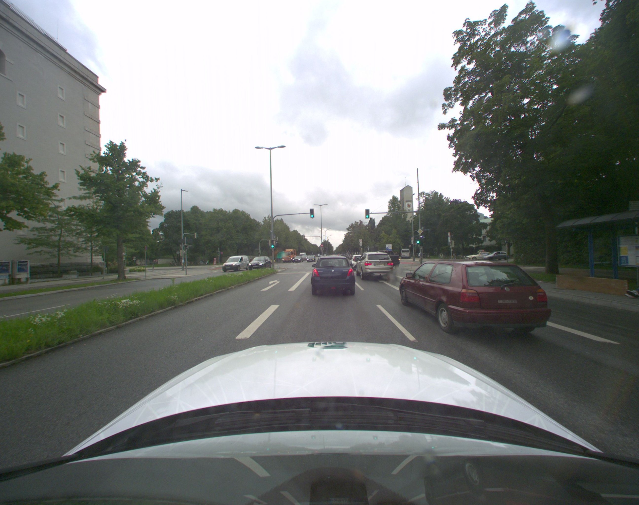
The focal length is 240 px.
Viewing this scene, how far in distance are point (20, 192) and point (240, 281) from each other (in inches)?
449

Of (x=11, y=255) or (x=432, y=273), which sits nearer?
(x=432, y=273)

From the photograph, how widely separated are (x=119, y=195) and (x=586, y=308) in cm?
2720

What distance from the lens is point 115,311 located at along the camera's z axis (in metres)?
5.66

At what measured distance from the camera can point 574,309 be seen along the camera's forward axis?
6325 mm

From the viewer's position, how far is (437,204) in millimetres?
60205

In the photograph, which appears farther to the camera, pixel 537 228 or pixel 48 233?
pixel 48 233

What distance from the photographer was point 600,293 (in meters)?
7.91

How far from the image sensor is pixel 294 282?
13.3 meters

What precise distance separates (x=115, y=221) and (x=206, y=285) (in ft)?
51.0

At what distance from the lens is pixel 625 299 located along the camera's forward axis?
676cm

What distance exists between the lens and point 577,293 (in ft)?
25.1

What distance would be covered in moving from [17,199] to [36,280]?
463 inches

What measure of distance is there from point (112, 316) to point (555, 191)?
939 inches

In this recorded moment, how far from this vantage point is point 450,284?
183 inches

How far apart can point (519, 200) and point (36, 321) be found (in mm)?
22357

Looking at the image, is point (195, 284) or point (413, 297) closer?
point (413, 297)

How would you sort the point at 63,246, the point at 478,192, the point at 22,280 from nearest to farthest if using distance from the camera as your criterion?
the point at 478,192 → the point at 22,280 → the point at 63,246

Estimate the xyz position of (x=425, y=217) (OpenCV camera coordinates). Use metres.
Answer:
(25.55, -8.40, 60.17)

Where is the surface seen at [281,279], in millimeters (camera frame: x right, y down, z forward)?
(-2720, 1788, 15262)

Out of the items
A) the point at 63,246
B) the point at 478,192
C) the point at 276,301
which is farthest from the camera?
the point at 63,246

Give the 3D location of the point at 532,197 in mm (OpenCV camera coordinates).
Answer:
(13324, -3357, 15252)

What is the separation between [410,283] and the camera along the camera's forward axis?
20.8 feet
